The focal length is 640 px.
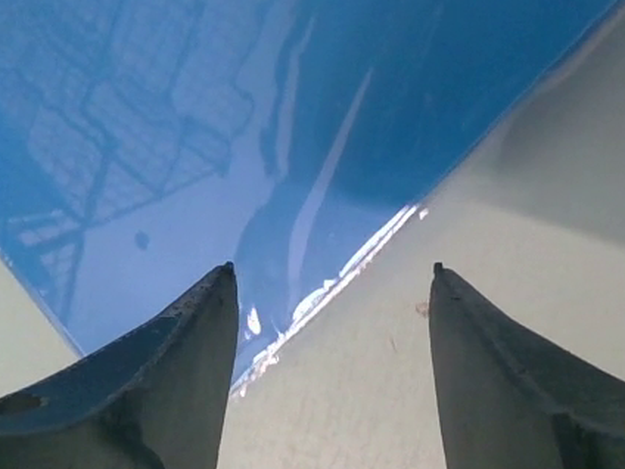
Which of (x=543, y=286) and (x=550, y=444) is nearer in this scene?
(x=550, y=444)

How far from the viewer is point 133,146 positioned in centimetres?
20.5

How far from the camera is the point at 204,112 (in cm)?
19.1

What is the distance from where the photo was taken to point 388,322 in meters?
0.18

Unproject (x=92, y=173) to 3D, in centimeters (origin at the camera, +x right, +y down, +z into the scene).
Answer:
(-7.3, -2.1, 21.5)

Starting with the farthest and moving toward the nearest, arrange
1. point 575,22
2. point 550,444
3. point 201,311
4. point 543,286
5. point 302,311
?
point 302,311 > point 543,286 > point 575,22 > point 201,311 > point 550,444

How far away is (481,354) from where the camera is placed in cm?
9.8

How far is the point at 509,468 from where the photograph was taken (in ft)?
0.27

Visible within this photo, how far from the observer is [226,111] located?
0.19m

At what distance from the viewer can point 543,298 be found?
0.540 feet

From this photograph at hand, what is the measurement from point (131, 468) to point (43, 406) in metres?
0.01

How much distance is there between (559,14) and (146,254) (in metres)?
0.14

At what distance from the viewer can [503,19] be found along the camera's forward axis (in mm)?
148

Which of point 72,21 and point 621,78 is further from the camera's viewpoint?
point 72,21

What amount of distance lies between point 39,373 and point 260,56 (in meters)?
0.16

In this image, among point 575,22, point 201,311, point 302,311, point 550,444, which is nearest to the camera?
point 550,444

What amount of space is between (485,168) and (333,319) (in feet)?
0.21

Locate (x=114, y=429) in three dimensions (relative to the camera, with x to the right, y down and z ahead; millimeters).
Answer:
(-21, 21, 69)

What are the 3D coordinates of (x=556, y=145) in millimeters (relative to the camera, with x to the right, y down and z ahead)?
(62, -23, 157)

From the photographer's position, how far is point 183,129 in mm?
196

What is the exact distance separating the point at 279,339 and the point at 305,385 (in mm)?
17

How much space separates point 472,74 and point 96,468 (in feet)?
0.41

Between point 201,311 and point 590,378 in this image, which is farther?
point 201,311
